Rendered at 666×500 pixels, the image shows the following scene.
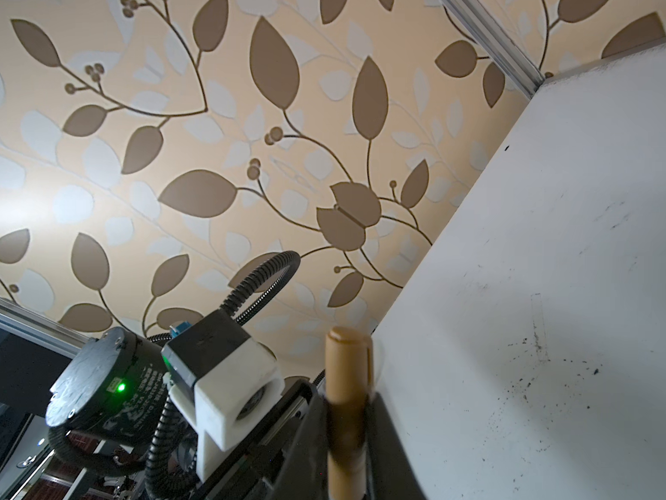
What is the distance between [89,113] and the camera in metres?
0.57

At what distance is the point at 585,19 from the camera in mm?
460

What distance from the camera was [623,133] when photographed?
36.8cm

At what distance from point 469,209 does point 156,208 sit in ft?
2.15

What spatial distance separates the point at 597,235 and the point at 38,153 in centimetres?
92.3

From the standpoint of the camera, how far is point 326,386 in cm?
8.7

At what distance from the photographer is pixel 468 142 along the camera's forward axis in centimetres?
67.2

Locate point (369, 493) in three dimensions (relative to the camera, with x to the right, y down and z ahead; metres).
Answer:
(0.008, 0.050, 0.064)

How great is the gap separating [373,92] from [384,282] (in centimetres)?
41.5

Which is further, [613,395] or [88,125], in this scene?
[88,125]

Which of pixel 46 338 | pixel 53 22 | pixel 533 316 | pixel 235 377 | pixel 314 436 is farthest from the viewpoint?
pixel 46 338

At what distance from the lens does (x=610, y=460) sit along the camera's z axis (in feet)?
0.77

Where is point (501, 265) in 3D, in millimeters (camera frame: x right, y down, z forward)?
(265, 22, 439)

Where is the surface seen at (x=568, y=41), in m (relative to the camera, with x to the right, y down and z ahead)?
(0.442, -0.366, 0.511)

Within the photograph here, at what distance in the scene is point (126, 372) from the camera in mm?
180

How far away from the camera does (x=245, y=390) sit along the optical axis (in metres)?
0.12

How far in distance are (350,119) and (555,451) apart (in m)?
0.60

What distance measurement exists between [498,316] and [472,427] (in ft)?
0.46

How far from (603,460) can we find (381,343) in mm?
402

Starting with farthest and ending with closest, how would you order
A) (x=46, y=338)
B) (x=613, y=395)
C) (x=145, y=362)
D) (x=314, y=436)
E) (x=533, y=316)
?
(x=46, y=338)
(x=533, y=316)
(x=613, y=395)
(x=145, y=362)
(x=314, y=436)

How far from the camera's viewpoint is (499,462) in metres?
0.31

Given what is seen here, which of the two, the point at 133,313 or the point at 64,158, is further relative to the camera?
the point at 133,313

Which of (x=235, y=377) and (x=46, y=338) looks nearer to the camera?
(x=235, y=377)
